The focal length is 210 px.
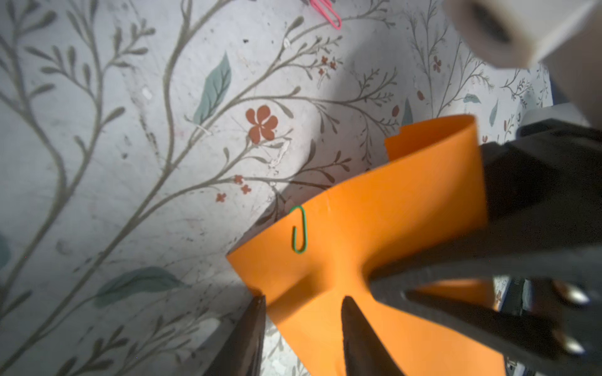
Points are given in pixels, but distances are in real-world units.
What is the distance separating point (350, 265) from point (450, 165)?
60 mm

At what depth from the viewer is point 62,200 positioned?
0.064 m

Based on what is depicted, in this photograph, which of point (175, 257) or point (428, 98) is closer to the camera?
point (175, 257)

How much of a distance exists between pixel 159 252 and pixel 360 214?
82 mm

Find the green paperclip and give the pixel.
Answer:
(299,229)

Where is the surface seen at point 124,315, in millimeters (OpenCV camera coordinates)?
(-61, 42, 73)

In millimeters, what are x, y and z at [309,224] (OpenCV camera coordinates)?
(4, 16, 97)

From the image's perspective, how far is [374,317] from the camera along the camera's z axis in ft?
0.360

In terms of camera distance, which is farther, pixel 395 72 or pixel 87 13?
pixel 395 72

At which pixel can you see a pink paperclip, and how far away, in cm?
(329, 13), 11.0 cm

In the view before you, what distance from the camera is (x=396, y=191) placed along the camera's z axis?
0.295 ft

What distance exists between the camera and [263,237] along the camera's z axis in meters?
0.093

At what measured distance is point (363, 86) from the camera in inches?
4.93

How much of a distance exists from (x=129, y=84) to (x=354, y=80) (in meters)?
0.105

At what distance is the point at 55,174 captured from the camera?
63mm

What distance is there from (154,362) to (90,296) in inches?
1.27

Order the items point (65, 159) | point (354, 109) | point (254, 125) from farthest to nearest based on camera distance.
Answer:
point (354, 109), point (254, 125), point (65, 159)

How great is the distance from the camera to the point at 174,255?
80 mm

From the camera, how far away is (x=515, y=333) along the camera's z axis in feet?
0.299
